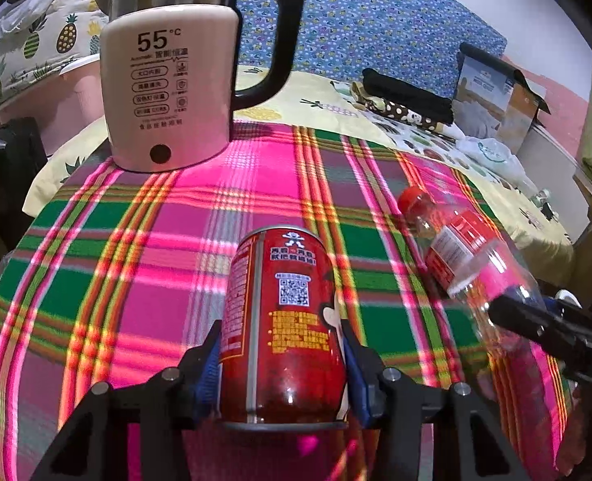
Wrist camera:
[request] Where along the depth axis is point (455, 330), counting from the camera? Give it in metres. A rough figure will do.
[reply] 0.15
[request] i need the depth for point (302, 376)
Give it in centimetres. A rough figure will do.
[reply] 7
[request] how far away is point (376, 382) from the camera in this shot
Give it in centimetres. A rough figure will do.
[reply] 7
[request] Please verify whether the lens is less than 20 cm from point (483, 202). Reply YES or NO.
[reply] NO
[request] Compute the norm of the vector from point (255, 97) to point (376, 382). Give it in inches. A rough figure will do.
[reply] 11
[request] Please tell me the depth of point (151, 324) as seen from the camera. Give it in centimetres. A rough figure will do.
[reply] 11
